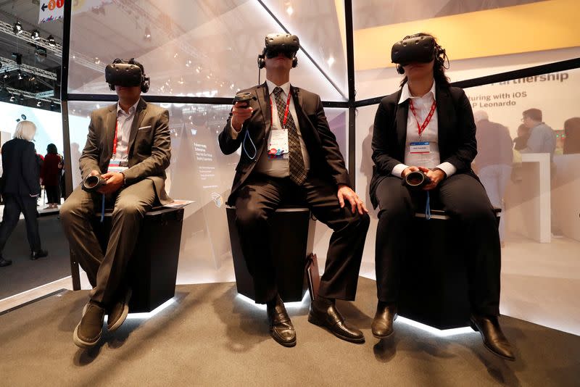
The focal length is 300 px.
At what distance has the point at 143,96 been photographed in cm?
248

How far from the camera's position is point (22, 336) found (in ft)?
5.49

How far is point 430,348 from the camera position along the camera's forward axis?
1.50 m

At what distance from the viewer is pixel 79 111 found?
2418 millimetres

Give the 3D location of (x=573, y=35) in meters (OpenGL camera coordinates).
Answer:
(1.72, 0.96, -1.83)

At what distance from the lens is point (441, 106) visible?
175 centimetres

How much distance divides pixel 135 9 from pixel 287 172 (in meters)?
1.90

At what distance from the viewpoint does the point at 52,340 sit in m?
1.63

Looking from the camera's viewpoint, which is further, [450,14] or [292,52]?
[450,14]

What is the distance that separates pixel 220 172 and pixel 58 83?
13.1 m

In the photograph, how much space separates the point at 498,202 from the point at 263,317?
1.80 m

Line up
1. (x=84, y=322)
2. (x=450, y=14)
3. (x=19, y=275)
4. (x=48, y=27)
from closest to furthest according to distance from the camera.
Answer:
(x=84, y=322) < (x=450, y=14) < (x=19, y=275) < (x=48, y=27)

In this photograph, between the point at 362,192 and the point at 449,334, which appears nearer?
the point at 449,334

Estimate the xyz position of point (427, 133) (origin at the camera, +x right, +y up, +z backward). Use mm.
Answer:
(805, 350, -1772)

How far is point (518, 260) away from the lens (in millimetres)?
2082

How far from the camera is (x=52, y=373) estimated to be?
134cm

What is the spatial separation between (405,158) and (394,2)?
1.50 m

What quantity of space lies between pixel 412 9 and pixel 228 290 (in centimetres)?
265

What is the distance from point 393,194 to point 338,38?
1.80 metres

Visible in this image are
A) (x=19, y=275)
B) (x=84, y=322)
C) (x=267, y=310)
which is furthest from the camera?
(x=19, y=275)

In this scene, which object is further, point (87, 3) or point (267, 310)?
point (87, 3)

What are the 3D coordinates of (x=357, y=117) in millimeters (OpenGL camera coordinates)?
(616, 702, -2777)

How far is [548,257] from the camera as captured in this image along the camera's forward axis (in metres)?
1.98
